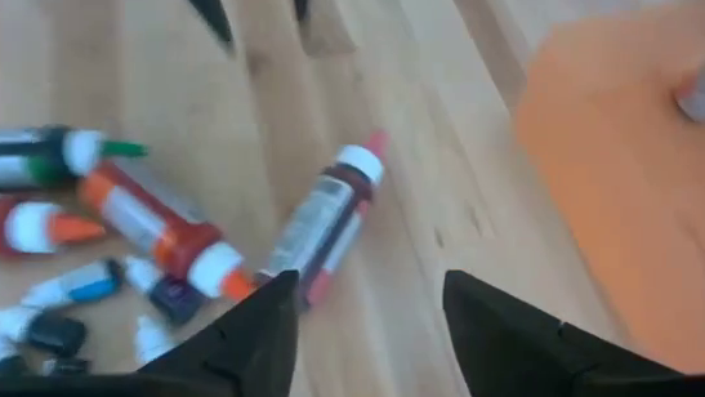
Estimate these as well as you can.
Q1. How far away does the pink-tipped bottle near <330, 222> sit from the point where this was shot? [cm] Say it as you would aloud.
A1. twenty-two centimetres

Q2. From the camera's point of view, is point <270, 99> or point <353, 0> farther away?
A2. point <353, 0>

Q3. Compute the depth of point <453, 392> in camera coordinates. [cm] Say it as you would aloud.
A3. twenty-two centimetres

Q4. depth of point <574, 255>
[cm] Say it as you would aloud.
A4. twenty-six centimetres

Q5. What's the as-the-crow-flies distance from the pink-tipped bottle near <330, 222> to point <270, 99>? [cm] Say it as you would aloud.
A5. twelve centimetres

Q6. What depth would a depth sensor at the camera report for point <255, 10>? [cm] Say it as you would aloud.
A6. thirty-three centimetres

Q7. What is the depth value of point <525, 396>? [cm] Say it as you would aloud.
A7. seven centimetres

